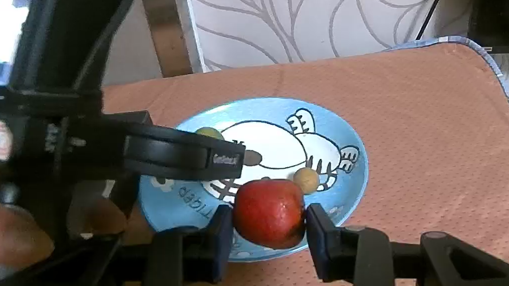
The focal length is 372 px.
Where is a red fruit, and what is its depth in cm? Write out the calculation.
Position in the image: (270, 219)
Edge pixels: (268, 179), (268, 247)
Size in the image = 247 - 179 = 68 px
Actual size ≈ 2.7 cm
Depth = focal length × actual size / size in the image = 372 × 2.7 / 68 = 14.8 cm
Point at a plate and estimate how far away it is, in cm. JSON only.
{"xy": [348, 175], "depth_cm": 32.1}
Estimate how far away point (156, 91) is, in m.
0.52
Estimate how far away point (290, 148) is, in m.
0.38
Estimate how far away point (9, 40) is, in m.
0.10
